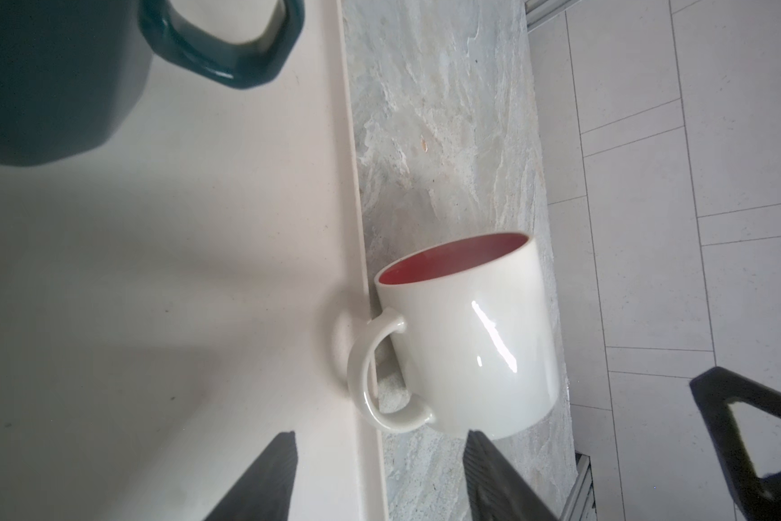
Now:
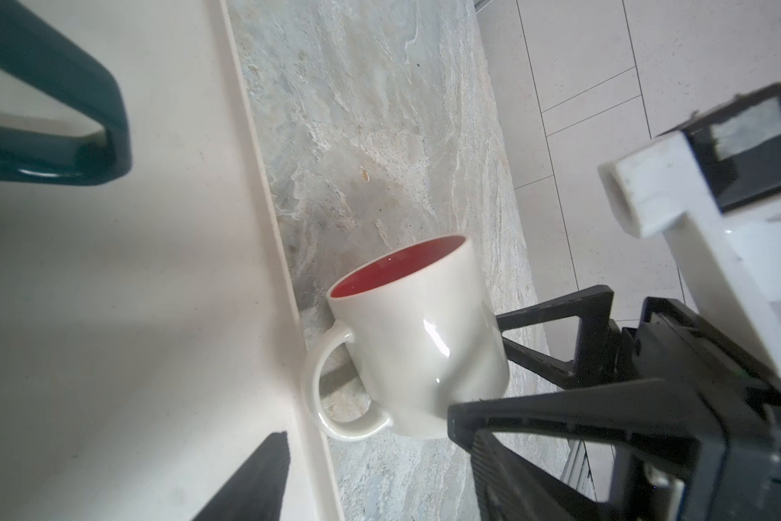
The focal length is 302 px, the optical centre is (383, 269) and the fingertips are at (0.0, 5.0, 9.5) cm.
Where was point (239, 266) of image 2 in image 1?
[315, 188]
